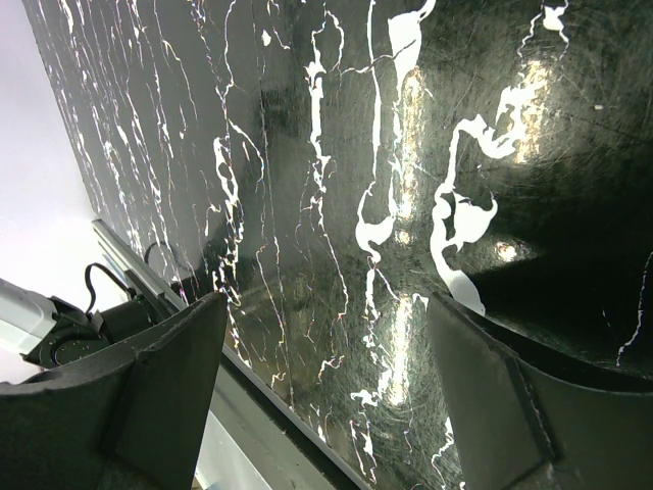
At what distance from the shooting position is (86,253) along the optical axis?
77.8cm

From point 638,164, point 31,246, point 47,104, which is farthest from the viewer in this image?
point 31,246

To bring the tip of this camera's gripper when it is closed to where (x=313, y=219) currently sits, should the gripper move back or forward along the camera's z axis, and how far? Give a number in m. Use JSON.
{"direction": "forward", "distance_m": 0.052}

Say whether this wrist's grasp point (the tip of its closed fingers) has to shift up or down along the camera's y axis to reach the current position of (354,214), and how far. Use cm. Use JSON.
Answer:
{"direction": "up", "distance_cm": 3.5}

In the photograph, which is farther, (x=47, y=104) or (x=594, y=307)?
(x=47, y=104)

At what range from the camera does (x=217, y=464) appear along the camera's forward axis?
23.98 inches

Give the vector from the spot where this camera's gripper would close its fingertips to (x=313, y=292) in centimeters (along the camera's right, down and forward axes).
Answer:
(-0.8, 0.5, 7.6)

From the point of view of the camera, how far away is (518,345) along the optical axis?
9.3cm

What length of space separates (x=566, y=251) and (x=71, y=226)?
33.01 inches

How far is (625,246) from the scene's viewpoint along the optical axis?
0.330 feet

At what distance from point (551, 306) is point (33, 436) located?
0.128 m

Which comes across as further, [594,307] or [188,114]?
[188,114]

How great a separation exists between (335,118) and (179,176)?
0.661ft

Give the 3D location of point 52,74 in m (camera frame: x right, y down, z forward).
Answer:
(-0.397, -0.250, 0.563)

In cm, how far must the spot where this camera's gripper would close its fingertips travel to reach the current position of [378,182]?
5.1

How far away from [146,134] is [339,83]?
0.841 feet

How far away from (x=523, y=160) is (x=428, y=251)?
0.050 m

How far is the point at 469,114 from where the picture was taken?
4.73 inches

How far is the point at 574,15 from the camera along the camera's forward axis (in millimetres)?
92

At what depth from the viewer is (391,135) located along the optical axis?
0.146m

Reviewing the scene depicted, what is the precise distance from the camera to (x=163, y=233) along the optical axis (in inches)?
16.27

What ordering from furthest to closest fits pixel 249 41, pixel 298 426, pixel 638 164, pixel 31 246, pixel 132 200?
pixel 31 246 > pixel 132 200 > pixel 298 426 > pixel 249 41 > pixel 638 164

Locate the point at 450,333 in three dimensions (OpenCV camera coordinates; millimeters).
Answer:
(37, 26, 123)

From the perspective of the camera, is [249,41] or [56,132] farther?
[56,132]

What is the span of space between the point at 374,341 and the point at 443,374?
0.067 m

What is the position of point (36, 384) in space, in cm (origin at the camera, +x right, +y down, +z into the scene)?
(-5.0, 2.3, 6.7)

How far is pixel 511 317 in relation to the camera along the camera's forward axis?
133 mm
